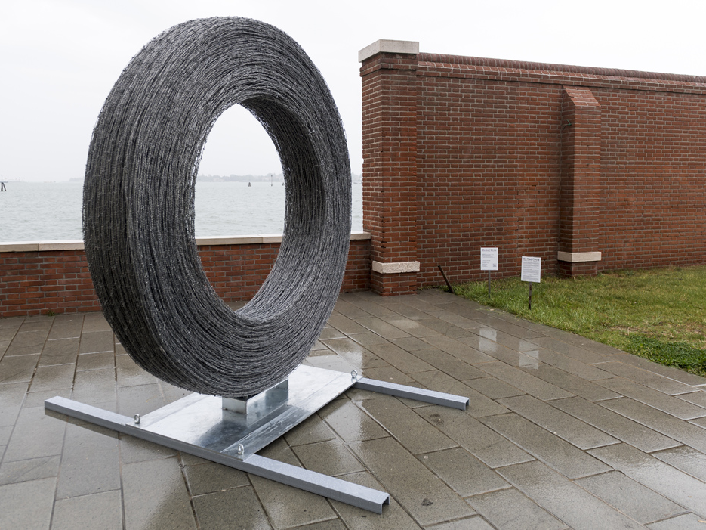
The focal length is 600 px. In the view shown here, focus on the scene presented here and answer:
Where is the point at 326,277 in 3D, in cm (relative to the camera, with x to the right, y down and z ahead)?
(-19, 9, 429)

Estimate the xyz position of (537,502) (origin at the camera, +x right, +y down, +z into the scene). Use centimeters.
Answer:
(87, 111, 282)

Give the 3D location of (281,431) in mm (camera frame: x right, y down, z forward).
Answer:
(-422, 977, 3544)

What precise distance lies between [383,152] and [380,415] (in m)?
4.63

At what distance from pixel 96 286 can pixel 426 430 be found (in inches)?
80.8

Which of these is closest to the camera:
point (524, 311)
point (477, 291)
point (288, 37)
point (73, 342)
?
point (288, 37)

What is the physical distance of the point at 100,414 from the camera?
150 inches

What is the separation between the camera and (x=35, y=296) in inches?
270

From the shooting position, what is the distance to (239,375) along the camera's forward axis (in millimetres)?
3457

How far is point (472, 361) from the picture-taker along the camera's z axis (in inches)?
201

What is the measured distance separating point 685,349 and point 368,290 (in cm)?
415

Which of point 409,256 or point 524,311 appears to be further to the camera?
point 409,256

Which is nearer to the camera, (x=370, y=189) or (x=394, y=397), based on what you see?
(x=394, y=397)

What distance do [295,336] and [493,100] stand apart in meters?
6.05

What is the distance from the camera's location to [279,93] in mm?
3673

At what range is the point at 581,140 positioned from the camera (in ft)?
29.7

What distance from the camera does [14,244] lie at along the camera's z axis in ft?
22.0

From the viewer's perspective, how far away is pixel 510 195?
902 centimetres

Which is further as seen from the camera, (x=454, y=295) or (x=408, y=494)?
(x=454, y=295)

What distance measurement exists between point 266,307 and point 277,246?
3.89 m

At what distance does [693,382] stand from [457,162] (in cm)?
484

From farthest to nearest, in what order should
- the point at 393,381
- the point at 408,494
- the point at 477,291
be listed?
the point at 477,291
the point at 393,381
the point at 408,494

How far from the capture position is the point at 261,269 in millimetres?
7738
